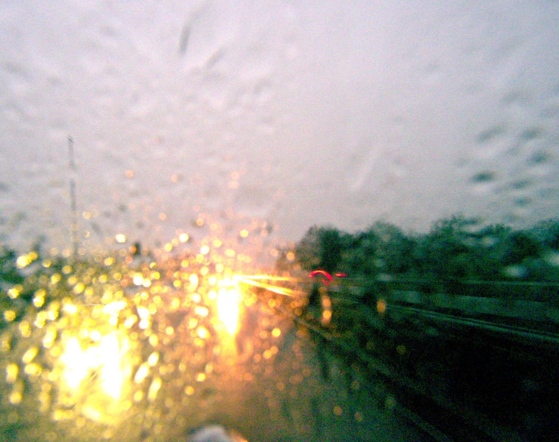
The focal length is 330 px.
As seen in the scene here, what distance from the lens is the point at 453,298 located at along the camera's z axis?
4.95m

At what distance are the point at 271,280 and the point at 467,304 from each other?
18.1m

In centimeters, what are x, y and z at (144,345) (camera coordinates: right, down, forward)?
(-322, 293, 716)

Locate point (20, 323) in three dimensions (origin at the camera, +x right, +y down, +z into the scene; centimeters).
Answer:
(-991, 381, 1076)

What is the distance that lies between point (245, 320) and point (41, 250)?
59.8 metres

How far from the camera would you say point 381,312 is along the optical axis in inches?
294

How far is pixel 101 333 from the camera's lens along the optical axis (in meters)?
9.04

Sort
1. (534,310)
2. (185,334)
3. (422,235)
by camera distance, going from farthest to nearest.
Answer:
(422,235) > (185,334) > (534,310)

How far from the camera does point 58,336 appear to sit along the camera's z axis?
827 centimetres

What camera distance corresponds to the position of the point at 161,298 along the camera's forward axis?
72.8 feet

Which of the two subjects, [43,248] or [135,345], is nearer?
[135,345]

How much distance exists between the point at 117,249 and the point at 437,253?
5893 centimetres

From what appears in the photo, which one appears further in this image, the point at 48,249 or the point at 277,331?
the point at 48,249

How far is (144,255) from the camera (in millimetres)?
55884

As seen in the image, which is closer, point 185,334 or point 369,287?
point 369,287

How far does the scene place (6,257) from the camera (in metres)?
40.5

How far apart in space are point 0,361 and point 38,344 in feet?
5.59

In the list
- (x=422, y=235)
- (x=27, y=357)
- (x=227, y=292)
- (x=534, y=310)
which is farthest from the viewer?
(x=422, y=235)

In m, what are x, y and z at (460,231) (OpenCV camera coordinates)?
(36.86, 2.96, 78.57)

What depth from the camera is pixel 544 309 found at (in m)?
3.78

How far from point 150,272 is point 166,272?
12.9 meters

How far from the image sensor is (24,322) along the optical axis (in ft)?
36.7

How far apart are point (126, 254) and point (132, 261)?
1.75 metres
